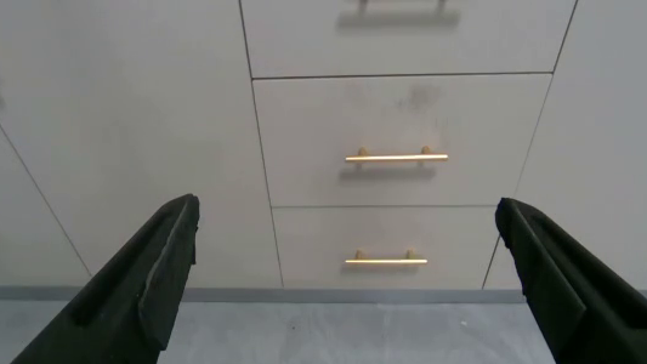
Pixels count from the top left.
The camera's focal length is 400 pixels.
Is it false that the drawer at (x=466, y=115) sits left of the photo's centre? yes
If the drawer at (x=466, y=115) were nudged away from the picture's centre line, which way would it travel, left or right? right
